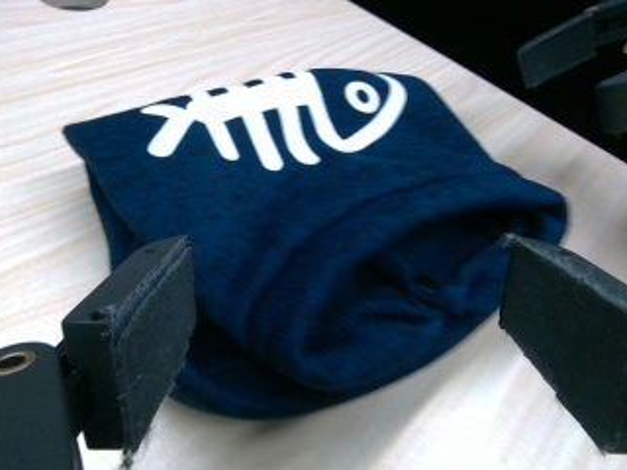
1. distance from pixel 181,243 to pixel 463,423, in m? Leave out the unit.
0.15
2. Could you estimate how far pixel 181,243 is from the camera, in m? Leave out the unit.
0.09
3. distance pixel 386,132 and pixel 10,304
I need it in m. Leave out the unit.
0.19
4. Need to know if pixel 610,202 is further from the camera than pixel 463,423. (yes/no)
Yes
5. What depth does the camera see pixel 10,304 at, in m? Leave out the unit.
0.17
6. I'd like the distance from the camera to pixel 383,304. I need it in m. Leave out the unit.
0.16
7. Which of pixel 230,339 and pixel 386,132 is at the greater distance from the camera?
pixel 386,132
